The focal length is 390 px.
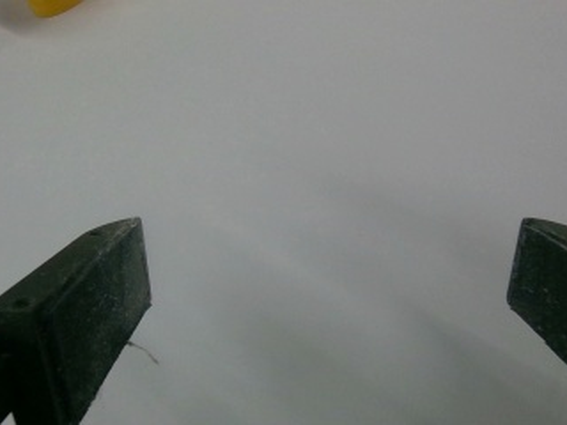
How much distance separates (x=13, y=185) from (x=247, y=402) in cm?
15.2

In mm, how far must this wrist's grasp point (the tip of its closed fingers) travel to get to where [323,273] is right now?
27

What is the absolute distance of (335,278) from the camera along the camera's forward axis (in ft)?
0.435

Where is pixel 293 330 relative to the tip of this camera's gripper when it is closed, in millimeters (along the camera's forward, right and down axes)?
(13, -10, 32)

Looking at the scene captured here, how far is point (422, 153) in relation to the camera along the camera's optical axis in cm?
16.0

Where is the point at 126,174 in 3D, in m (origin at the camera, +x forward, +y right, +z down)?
(0.177, -0.071, -0.017)

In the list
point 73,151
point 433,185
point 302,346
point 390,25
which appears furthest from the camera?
point 390,25

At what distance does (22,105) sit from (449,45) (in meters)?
0.241

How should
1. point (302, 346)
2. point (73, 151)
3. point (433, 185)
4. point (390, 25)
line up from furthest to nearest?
1. point (390, 25)
2. point (73, 151)
3. point (433, 185)
4. point (302, 346)

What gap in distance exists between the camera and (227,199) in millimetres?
161

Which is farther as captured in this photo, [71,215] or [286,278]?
[71,215]

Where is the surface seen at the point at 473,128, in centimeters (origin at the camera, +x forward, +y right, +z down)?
(16.4, 8.3, -3.7)

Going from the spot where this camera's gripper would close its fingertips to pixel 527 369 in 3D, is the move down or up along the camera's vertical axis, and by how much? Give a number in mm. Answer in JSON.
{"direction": "down", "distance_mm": 39}

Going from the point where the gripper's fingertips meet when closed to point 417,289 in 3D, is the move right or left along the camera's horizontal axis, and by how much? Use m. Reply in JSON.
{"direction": "right", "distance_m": 0.032}

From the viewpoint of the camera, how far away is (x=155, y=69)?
227mm

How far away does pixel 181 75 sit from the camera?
0.718ft

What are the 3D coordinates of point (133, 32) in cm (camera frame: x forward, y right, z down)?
(25.9, -10.0, -12.0)

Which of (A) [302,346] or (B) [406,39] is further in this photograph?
(B) [406,39]

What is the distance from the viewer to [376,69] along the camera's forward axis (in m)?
0.197

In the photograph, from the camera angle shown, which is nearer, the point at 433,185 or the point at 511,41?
the point at 433,185

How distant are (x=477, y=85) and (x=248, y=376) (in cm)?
16.4

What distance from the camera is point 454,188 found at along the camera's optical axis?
0.484ft

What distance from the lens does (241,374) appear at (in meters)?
0.120

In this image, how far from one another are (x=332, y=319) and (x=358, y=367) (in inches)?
0.65

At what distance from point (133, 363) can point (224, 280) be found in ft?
0.128

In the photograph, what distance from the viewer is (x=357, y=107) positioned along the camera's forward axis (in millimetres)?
182
